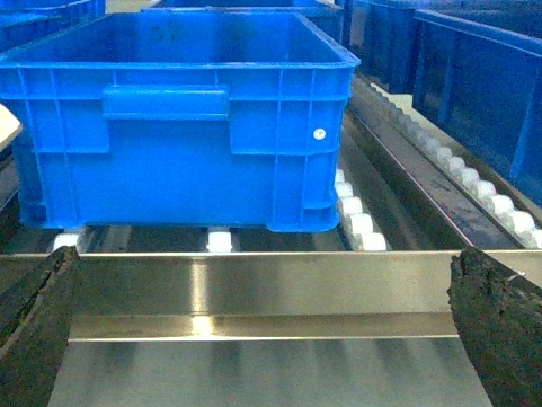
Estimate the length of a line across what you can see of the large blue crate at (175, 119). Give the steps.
Actual size ≈ 28.0 cm
Endpoints: (20, 119), (341, 119)
Size in the image = 341 - 20 = 321 px
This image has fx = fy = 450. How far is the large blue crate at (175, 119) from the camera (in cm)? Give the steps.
Distance = focal length * actual size / size in the image = 450 * 28.0 / 321 = 39.3 cm
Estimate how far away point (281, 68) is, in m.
0.36
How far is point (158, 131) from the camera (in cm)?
39.3
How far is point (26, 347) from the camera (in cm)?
7.7
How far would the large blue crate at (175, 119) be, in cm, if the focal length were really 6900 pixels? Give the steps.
Distance = focal length * actual size / size in the image = 6900 * 28.0 / 321 = 601.9 cm
